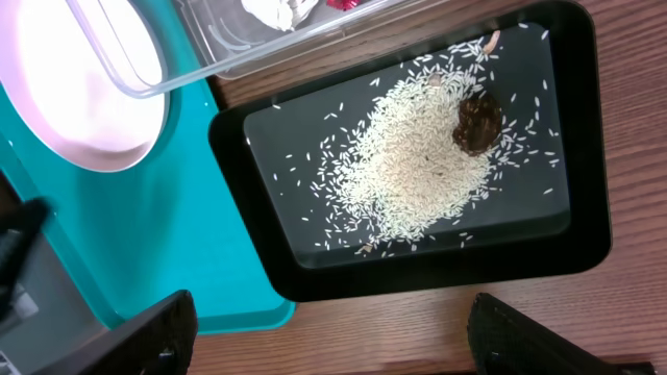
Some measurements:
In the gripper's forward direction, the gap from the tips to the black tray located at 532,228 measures 16.9 centimeters.
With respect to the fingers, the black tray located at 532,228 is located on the right.
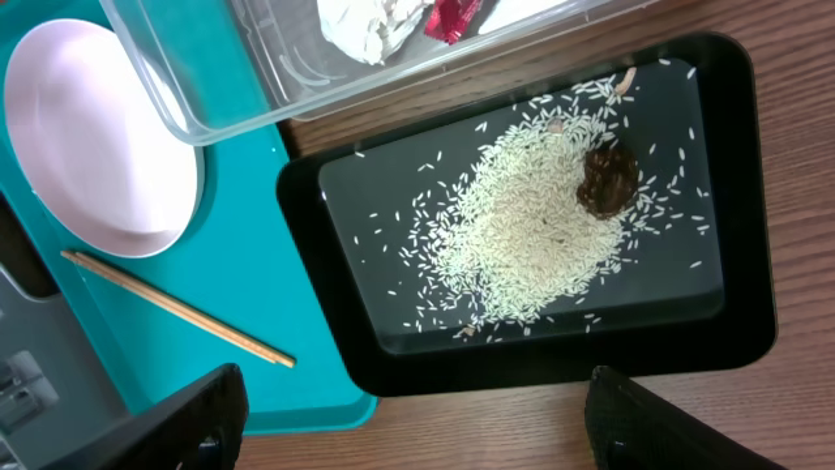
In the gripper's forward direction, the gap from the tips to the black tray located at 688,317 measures 16.0 centimeters.
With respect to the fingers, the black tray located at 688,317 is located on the right.
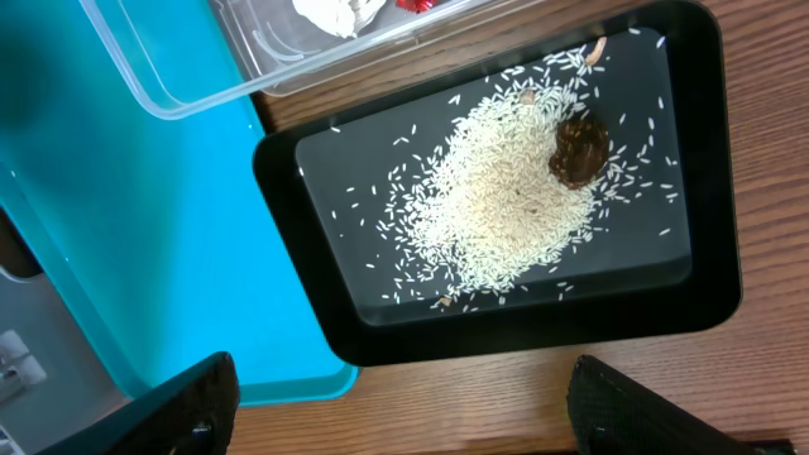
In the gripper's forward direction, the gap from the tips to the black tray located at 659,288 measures 16.5 centimeters.
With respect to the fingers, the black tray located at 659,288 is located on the right.
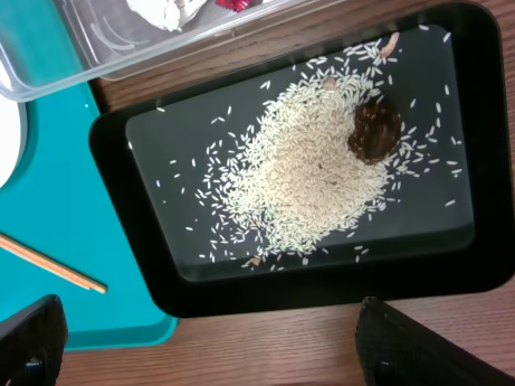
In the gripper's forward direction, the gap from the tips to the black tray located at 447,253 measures 16.0 centimeters.
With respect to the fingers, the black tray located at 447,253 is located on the right.
